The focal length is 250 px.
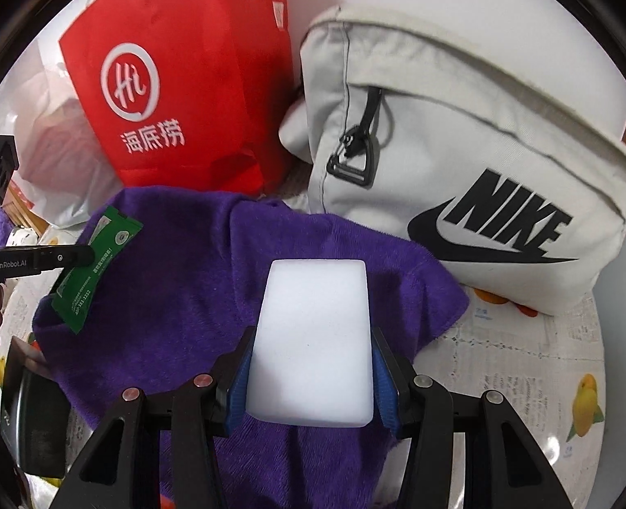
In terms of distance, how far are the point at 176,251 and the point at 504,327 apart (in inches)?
11.51

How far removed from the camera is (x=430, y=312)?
140 mm

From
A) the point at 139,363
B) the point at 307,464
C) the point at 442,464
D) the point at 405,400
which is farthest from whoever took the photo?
the point at 139,363

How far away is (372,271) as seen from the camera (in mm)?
157

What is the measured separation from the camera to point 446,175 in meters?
0.127

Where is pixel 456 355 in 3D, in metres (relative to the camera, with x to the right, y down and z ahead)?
(0.103, 0.070, 0.148)

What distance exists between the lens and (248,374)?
0.089 m

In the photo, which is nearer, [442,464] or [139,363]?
[442,464]

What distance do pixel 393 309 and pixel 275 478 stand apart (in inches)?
4.92

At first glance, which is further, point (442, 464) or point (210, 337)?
point (210, 337)

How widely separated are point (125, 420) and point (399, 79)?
19.6 cm

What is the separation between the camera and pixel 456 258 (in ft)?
0.495

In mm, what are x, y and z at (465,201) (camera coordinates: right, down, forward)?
(91, -33, 128)

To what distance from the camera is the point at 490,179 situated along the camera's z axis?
0.116 meters

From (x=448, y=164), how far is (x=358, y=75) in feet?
0.255

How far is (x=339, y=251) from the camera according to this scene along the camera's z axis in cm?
16.7

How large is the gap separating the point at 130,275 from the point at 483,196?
0.293m

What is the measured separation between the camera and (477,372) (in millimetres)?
138

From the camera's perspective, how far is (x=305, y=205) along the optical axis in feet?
0.786

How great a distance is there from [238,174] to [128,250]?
0.136m

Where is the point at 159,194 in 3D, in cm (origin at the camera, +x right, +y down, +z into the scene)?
(-15.8, -6.4, 22.0)

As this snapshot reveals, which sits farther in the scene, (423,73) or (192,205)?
(192,205)

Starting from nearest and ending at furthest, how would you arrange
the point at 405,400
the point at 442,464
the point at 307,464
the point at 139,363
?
the point at 442,464, the point at 405,400, the point at 307,464, the point at 139,363
